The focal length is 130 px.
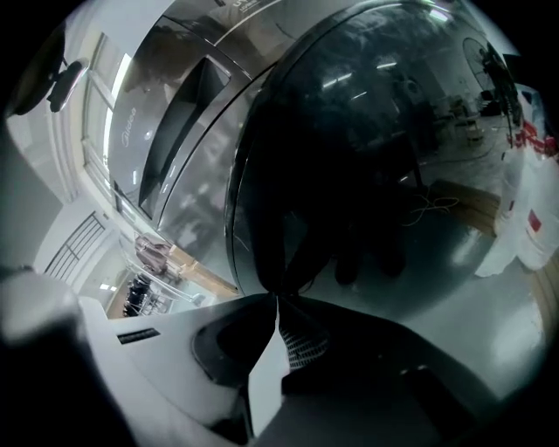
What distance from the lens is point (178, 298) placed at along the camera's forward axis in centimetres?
204.4

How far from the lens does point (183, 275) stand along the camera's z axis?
105.7 cm

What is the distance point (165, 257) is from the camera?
7.105 feet

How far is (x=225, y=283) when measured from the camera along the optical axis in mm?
1011

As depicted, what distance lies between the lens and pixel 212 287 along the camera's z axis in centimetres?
107.2

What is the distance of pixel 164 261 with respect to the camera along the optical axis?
2135 mm
